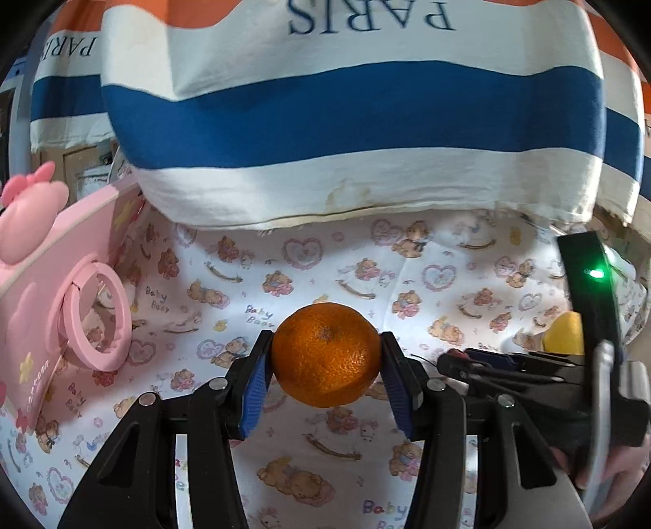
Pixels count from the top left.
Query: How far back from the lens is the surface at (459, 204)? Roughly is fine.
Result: 15 centimeters
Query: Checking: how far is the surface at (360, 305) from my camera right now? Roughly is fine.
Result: 25 centimeters
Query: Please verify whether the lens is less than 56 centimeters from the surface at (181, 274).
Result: yes
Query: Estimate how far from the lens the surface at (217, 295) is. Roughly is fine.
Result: 24 centimeters
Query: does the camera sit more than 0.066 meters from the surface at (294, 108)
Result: yes
